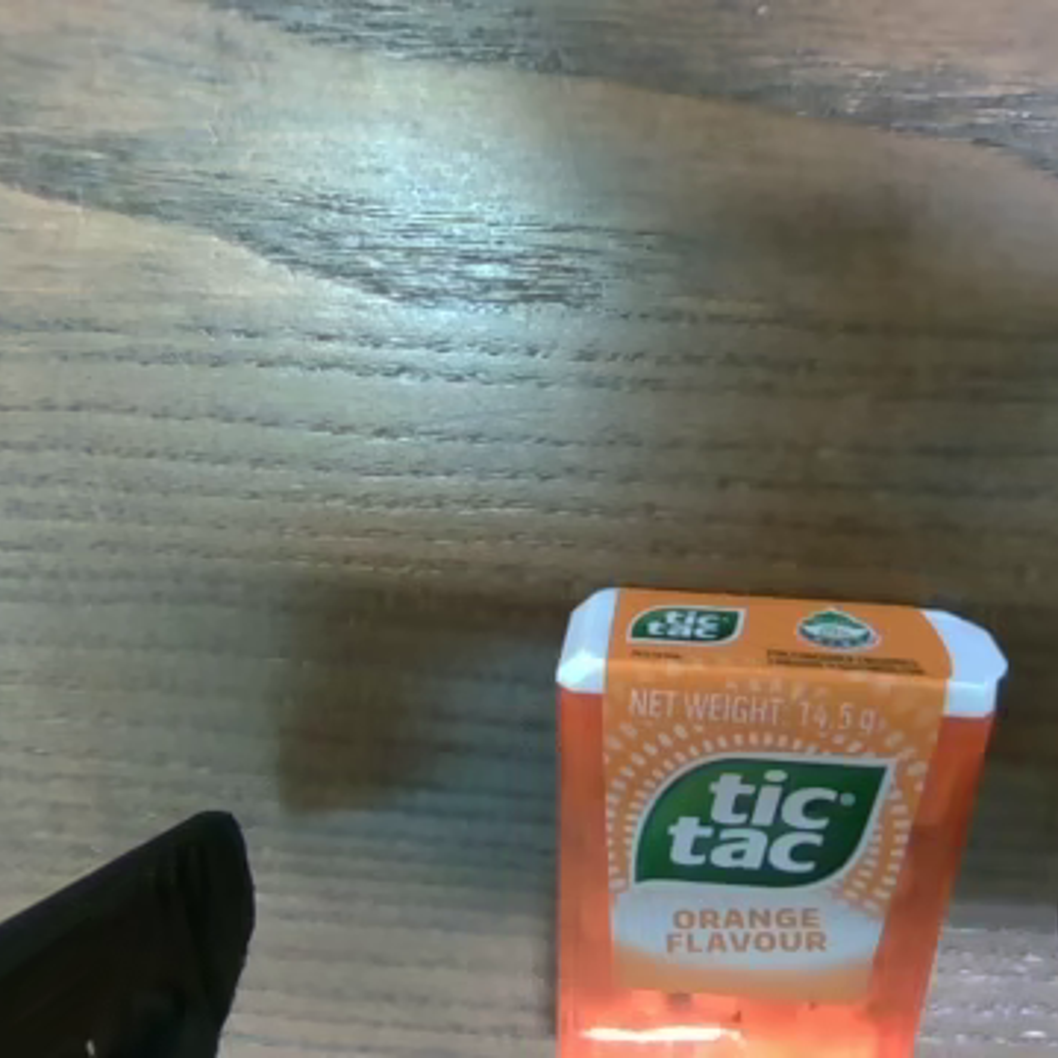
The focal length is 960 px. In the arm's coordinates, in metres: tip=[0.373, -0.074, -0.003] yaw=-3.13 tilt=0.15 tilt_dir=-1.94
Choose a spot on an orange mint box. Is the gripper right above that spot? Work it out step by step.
Orange mint box: at (777, 824)
Where the gripper would land: (637, 883)
Gap right in the image ≈ 0.013 m
Gap up in the image ≈ 0.010 m
Image right, in the arm's axes = (cos(yaw), sin(yaw)) = (cos(-3.13), sin(-3.13)) = (-1.000, -0.012)
Image up, in the arm's axes = (-sin(yaw), cos(yaw)) = (0.012, -1.000)
Move = gap right · image right + gap up · image up = 0.013 · (-1.000, -0.012) + 0.010 · (0.012, -1.000) = (-0.013, -0.010) m
Goal = tip + move = (0.373, -0.074) + (-0.013, -0.010) = (0.360, -0.084) m
Distance to move = √((-0.013)² + (-0.010)²) = 0.016 m
Lined up (within 0.02 m)? 0.016 < 0.02, so yes
